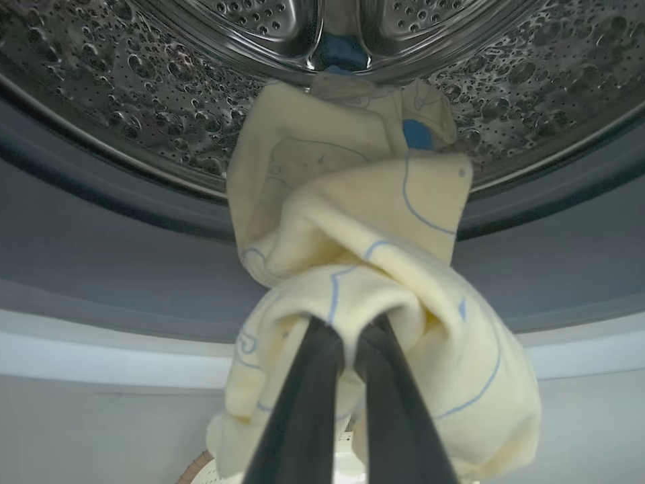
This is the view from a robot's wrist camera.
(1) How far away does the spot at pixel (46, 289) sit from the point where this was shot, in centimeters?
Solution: 13.8 cm
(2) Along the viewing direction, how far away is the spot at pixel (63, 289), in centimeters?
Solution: 14.3 cm
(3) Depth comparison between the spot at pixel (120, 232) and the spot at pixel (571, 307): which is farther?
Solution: The spot at pixel (120, 232)
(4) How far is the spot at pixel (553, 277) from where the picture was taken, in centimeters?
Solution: 15.3 cm
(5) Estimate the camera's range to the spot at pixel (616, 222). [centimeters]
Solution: 13.7 cm
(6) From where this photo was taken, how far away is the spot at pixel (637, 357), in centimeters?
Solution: 17.9 cm
